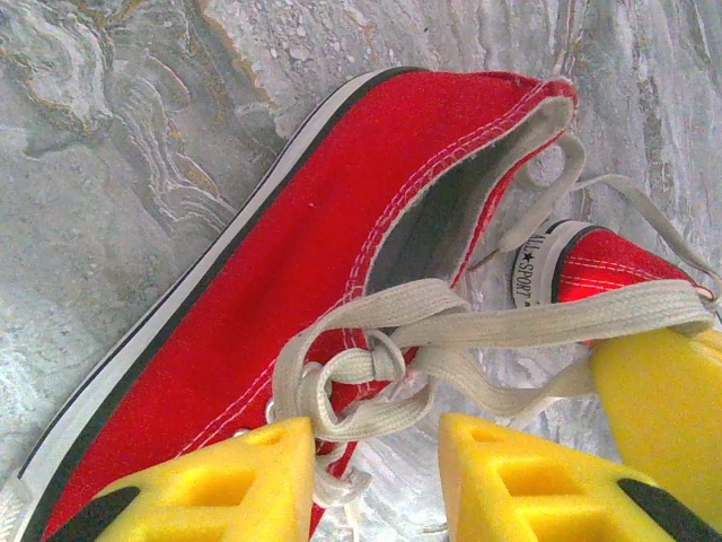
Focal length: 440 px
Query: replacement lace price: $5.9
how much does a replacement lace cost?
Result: a replacement lace costs $5.9.
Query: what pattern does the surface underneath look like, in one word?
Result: marble
Query: How far does the red shoe at x=327, y=204 lie from the point of view of this shot? Give it in cm.
Result: About 12.5 centimeters
Query: Estimate the camera's range to the point at x=596, y=408. Give it in cm.
Result: About 33.0 centimeters
Query: How far does the camera sit from the point at x=429, y=37? Give it in cm.
Result: About 18.5 centimeters
Query: Range to the point at x=15, y=174? Give it in cm.
Result: About 11.5 centimeters
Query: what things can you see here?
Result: two red shoes, pale laces, yellow gripper parts
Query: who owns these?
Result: can't tell from the photo
